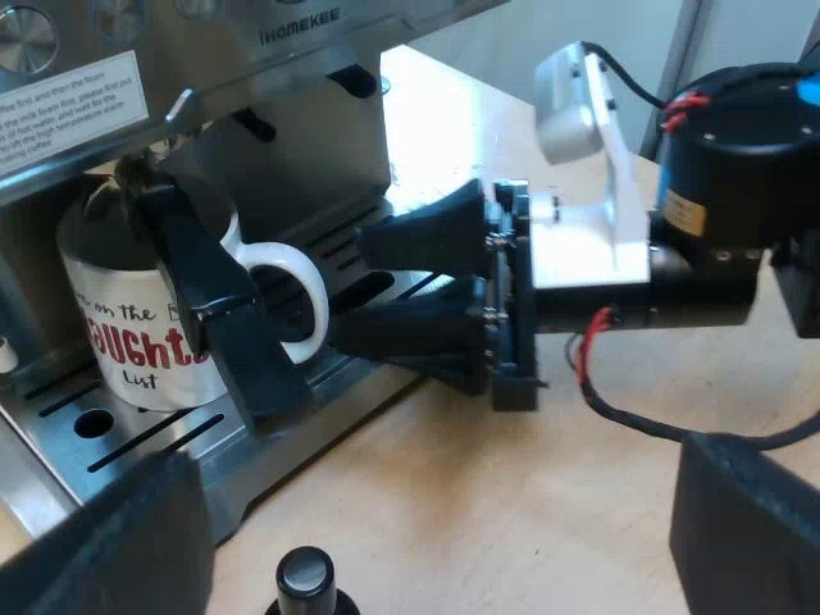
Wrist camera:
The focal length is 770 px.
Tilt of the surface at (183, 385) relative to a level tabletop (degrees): 88
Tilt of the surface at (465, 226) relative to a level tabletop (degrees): 68
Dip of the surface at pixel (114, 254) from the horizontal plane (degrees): 5
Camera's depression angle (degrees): 43
